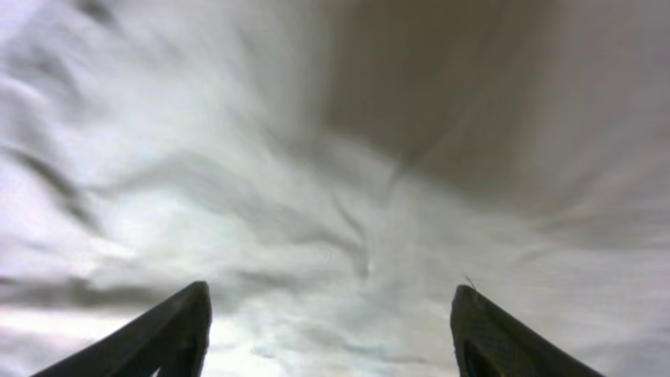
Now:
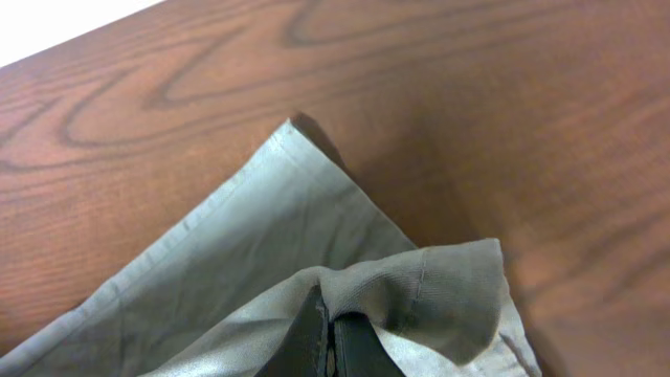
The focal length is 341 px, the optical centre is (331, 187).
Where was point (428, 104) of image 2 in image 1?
out of view
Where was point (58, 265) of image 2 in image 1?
out of view
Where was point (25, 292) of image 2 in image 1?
out of view
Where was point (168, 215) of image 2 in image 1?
out of view
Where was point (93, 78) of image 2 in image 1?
out of view
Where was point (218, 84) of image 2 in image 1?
out of view
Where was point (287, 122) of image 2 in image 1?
out of view
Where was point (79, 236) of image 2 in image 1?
out of view
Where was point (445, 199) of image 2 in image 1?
out of view
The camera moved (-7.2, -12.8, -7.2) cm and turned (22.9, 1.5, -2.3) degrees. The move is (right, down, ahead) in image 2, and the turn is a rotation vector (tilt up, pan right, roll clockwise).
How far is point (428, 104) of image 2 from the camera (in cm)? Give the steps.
Same point in image 1: out of view, so can't triangulate
Depth by eye ≈ 25.2 cm
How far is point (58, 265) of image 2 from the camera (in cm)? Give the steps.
Same point in image 1: out of view, so can't triangulate
Depth by eye ≈ 29.9 cm
